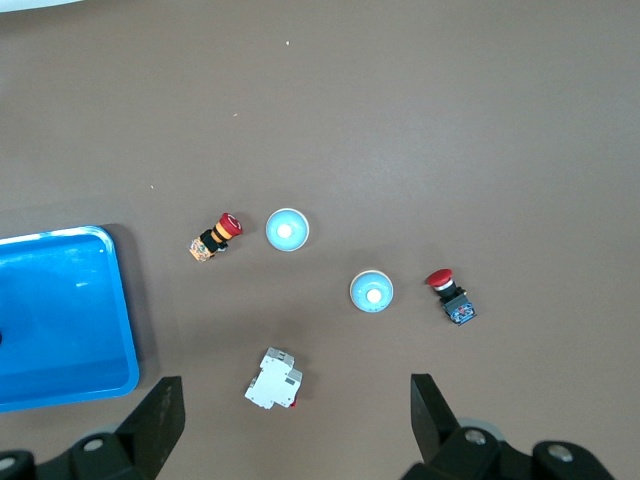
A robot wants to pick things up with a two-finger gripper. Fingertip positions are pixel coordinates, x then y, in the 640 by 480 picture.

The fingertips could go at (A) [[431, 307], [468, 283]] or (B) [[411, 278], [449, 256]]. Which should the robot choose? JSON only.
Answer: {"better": "A", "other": "slips"}

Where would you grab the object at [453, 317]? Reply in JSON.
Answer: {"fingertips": [[432, 305], [466, 285]]}

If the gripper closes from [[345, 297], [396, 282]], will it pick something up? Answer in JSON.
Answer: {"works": true}

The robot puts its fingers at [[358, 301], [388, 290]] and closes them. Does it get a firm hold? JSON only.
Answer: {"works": false, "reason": "too_narrow"}

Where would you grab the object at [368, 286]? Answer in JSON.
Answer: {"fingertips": [[345, 299], [396, 280]]}

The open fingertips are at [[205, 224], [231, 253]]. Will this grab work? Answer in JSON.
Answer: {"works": true}

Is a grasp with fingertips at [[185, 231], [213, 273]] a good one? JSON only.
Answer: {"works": true}

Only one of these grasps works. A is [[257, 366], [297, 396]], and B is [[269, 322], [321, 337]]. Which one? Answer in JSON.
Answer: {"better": "A", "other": "misses"}

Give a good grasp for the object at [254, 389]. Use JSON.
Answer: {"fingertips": [[255, 366], [303, 390]]}

